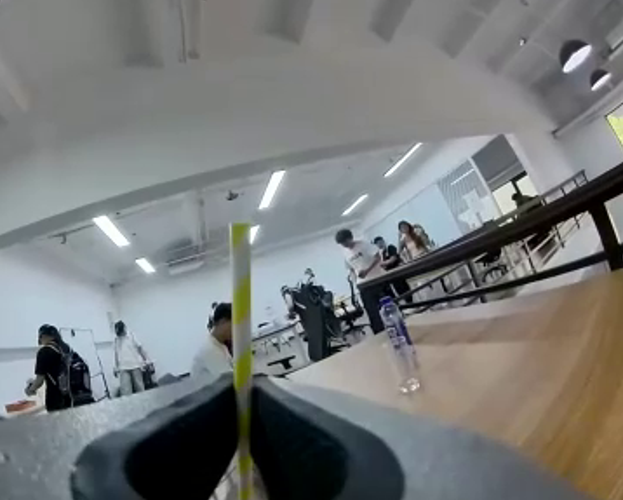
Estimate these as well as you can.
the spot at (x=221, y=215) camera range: 5.30 m
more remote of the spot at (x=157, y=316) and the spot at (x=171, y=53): The spot at (x=157, y=316)
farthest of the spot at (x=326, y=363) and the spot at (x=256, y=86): The spot at (x=256, y=86)
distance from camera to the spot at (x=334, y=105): 2.49 m
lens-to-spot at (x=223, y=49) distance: 2.22 m
